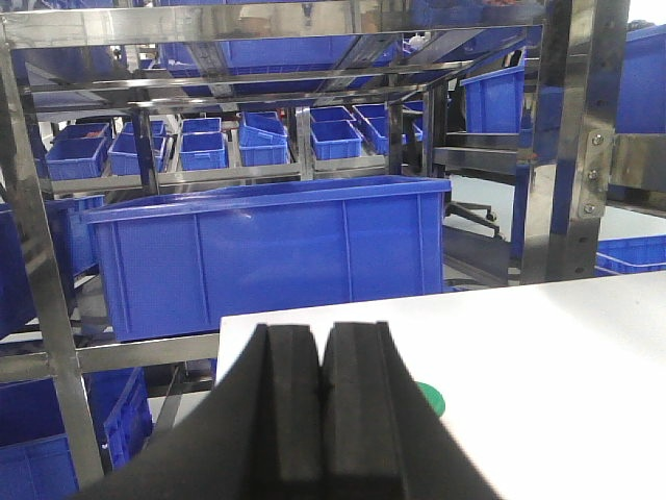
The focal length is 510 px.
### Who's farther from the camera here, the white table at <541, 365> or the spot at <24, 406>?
the spot at <24, 406>

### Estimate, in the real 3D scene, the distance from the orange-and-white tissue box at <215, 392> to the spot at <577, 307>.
not in the image

